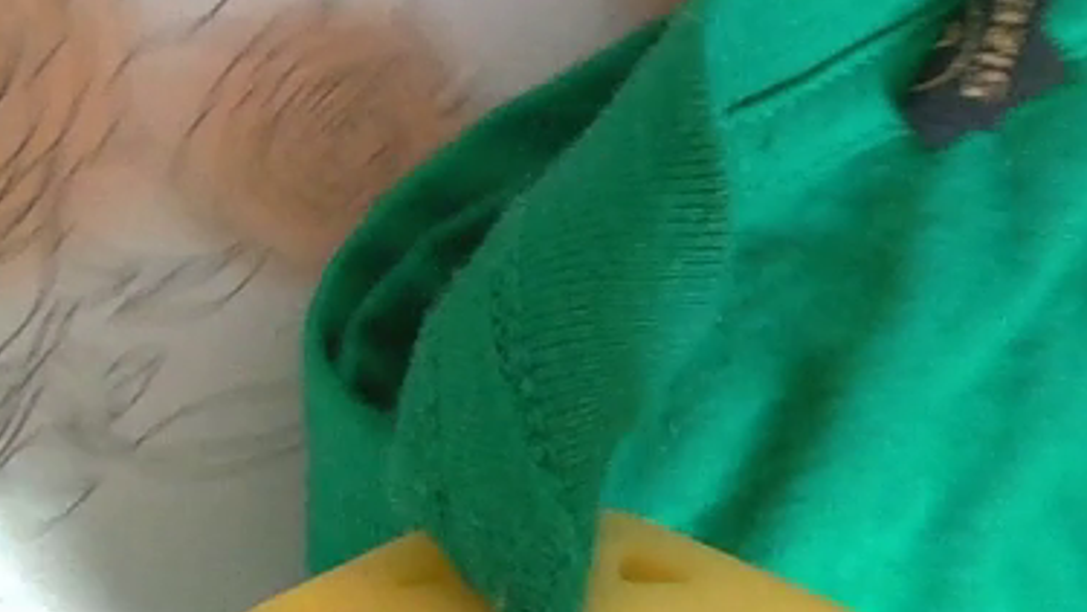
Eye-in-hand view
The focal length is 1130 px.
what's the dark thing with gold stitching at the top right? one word label
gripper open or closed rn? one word closed
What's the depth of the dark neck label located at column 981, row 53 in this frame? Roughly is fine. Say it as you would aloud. five inches
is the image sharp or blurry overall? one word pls blurry
